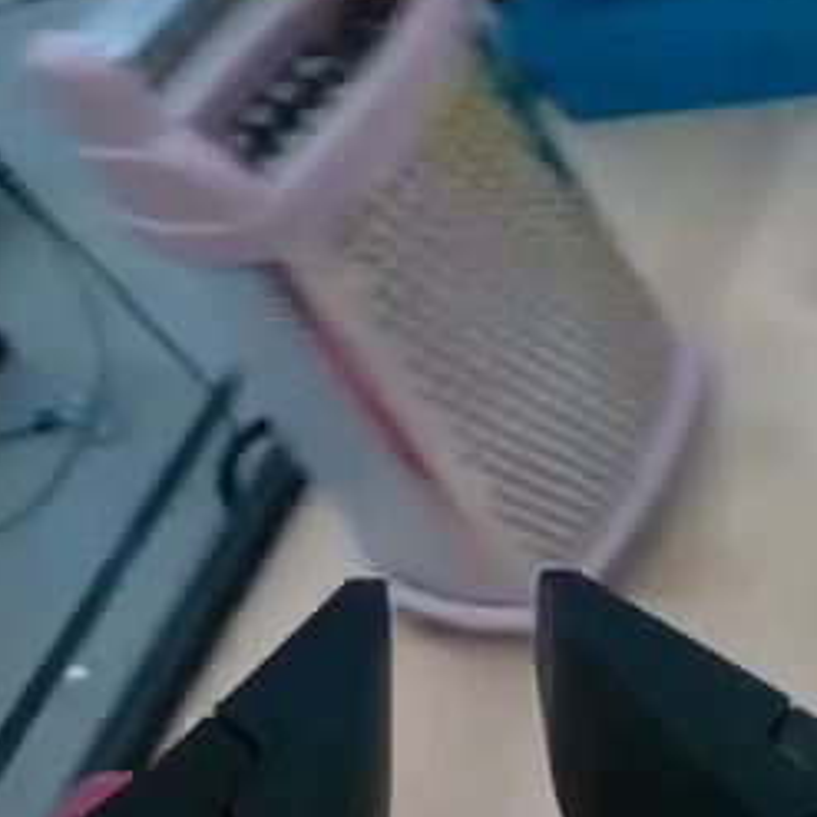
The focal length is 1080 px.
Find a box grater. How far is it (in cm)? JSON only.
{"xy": [319, 160], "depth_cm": 27.5}
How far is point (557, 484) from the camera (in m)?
0.371
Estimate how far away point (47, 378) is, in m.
2.544
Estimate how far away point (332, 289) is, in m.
0.297
